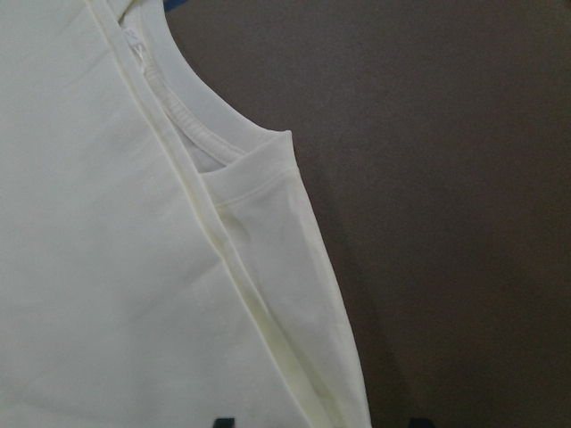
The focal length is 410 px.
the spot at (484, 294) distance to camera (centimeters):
16
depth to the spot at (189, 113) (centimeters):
23
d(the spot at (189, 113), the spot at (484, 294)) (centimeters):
17
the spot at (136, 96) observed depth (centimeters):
24
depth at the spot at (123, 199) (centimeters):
22
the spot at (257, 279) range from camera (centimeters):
18
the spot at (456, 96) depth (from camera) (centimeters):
20
